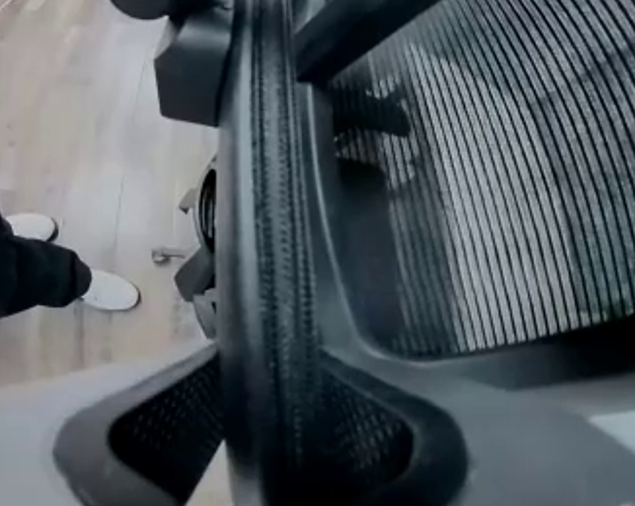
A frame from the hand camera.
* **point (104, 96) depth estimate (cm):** 87.2
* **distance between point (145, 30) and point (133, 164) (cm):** 68.5
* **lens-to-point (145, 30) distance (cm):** 94.3
